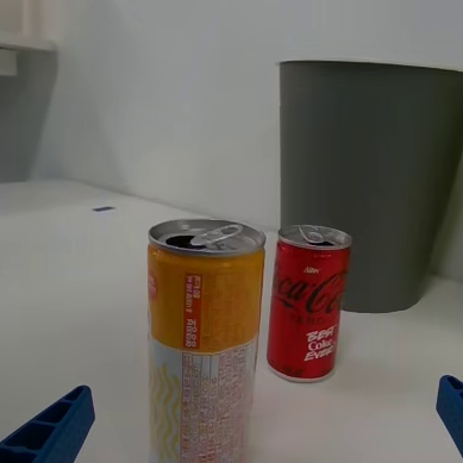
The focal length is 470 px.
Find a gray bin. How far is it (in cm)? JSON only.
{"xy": [386, 158], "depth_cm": 40.0}
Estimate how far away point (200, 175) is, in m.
0.769
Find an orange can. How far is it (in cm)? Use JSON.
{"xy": [205, 294], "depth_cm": 19.2}
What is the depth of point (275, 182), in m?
0.692
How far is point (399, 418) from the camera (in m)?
0.307
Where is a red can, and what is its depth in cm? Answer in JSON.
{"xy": [310, 275], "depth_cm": 30.7}
